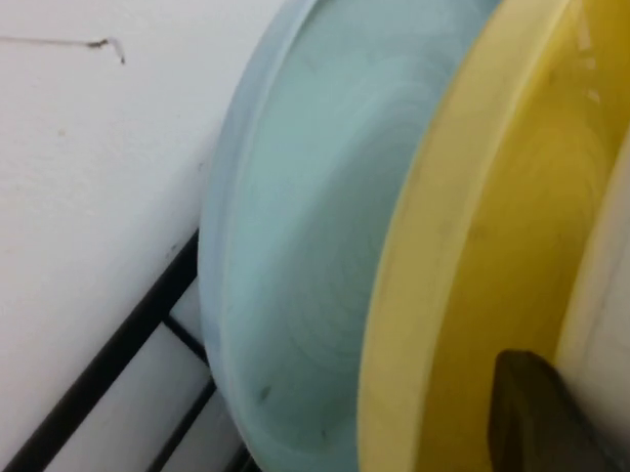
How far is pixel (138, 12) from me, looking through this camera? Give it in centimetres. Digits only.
18.9
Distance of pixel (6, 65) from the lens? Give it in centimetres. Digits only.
16.6
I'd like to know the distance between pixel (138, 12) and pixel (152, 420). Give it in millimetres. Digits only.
154
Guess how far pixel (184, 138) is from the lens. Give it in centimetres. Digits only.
21.8
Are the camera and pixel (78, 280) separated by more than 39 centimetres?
No
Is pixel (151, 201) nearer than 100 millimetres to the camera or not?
No
